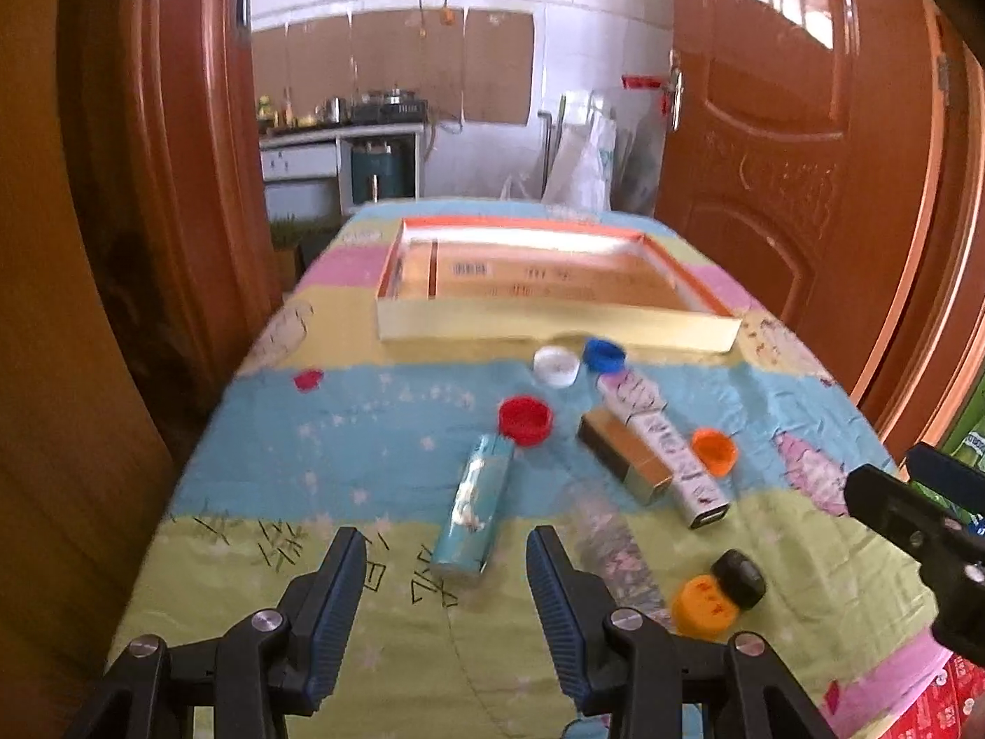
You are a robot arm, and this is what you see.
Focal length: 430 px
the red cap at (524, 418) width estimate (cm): 3
